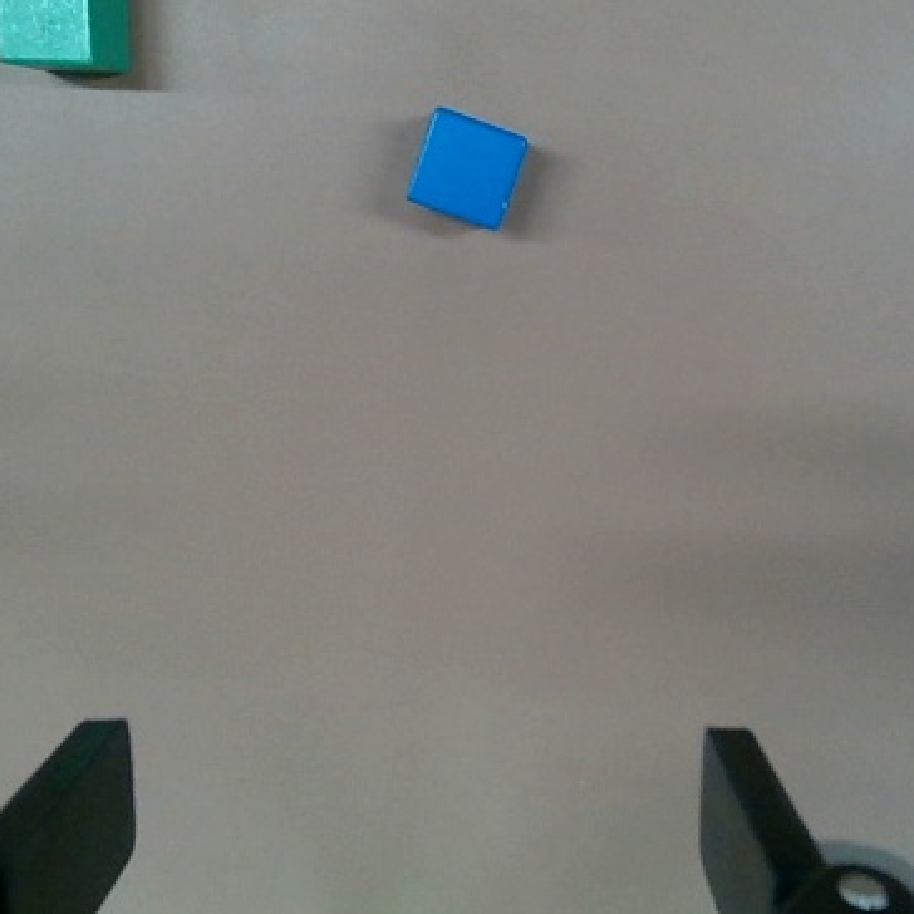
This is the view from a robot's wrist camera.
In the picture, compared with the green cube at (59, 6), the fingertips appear lower.
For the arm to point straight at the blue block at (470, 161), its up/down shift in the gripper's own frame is 14cm up.
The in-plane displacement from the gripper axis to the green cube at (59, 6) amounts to 20cm to the left and 22cm up.
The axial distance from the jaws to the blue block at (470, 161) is 35cm.
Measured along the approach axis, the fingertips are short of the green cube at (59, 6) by 34cm.
